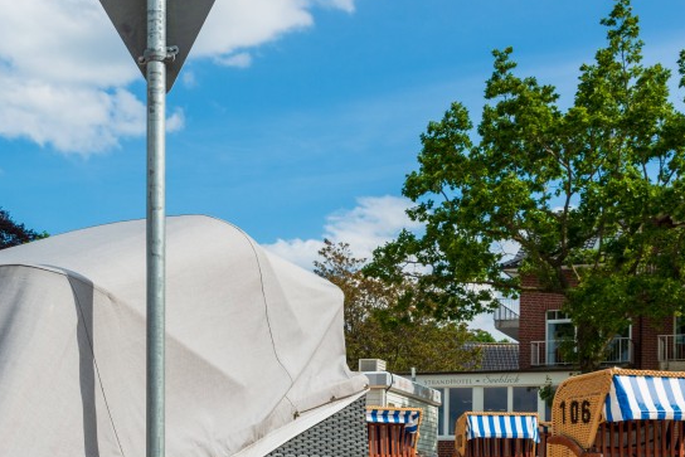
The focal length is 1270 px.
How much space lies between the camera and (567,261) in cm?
3647

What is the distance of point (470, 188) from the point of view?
3599 centimetres

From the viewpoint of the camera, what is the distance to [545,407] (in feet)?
141

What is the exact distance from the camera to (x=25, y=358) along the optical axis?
15.6 feet

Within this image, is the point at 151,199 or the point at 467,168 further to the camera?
the point at 467,168

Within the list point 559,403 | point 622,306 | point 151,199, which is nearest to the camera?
point 151,199

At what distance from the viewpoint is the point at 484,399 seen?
46661 millimetres

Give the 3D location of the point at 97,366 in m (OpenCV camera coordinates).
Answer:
(-0.99, 0.56, 5.02)

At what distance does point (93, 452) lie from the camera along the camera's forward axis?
4847 millimetres

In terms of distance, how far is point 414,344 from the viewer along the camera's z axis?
50.3 m

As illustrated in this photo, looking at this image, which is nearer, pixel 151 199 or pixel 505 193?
pixel 151 199

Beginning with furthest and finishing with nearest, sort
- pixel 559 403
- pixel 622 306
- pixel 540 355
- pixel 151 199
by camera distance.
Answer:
pixel 540 355 > pixel 622 306 > pixel 559 403 > pixel 151 199

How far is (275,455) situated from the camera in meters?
5.78

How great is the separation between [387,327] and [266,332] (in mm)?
32233

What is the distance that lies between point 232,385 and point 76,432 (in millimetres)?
980

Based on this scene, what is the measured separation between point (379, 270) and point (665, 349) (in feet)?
47.8

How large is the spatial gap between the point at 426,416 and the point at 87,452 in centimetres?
3445

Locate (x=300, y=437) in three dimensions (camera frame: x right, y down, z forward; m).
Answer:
(-0.20, 0.99, 5.96)

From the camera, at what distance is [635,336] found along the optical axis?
4691 centimetres

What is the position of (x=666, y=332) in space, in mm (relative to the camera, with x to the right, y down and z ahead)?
(11578, 3817, 47353)

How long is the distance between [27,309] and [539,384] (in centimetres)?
4279

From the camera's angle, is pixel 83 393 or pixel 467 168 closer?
pixel 83 393

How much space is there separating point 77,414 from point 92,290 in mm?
535
